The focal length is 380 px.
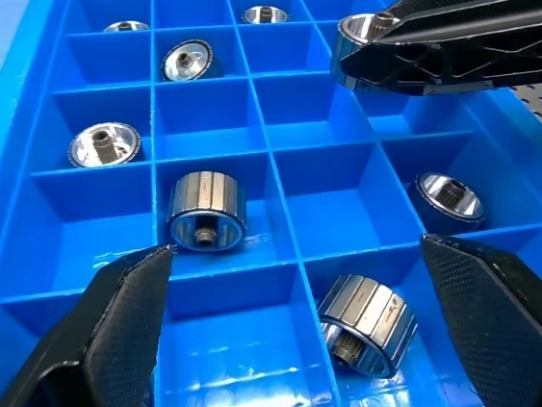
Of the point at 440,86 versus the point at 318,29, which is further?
the point at 318,29

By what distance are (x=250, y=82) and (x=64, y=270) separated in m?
0.121

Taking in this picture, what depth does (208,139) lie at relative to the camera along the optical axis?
20.8 centimetres

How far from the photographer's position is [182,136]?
0.678 feet

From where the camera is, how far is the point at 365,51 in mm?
133

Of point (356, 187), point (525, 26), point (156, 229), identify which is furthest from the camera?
point (356, 187)

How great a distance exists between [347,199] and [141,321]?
0.433 feet

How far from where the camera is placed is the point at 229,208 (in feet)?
0.492

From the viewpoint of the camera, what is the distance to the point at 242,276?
13.3cm

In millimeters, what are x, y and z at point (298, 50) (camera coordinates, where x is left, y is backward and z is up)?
(-17, -229, 93)

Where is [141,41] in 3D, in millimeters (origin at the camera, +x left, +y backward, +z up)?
(72, -207, 90)

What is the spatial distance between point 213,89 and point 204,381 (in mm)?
134

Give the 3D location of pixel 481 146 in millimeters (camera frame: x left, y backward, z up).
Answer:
(-94, -170, 25)

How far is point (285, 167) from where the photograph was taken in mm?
173

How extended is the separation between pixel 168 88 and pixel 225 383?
0.445 feet

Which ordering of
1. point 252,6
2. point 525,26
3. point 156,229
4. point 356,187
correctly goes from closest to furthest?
point 525,26
point 156,229
point 356,187
point 252,6

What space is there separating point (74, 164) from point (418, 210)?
0.502ft

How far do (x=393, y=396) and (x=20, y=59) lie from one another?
0.204 metres

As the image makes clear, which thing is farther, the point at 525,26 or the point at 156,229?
the point at 156,229

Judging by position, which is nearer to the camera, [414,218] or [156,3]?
[414,218]

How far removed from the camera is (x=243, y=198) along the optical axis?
16.0cm

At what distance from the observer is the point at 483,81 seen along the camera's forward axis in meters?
0.124

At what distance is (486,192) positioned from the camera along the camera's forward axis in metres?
0.167
